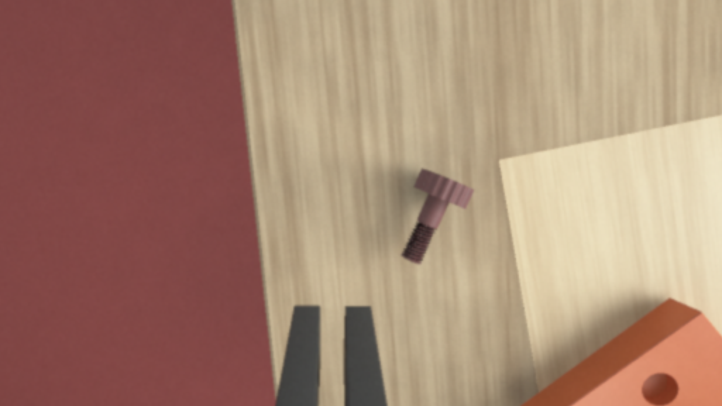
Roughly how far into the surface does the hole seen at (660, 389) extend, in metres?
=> About 0.007 m.
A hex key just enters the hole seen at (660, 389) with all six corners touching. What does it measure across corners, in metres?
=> About 0.015 m.
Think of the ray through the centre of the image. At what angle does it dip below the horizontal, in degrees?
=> About 85°.
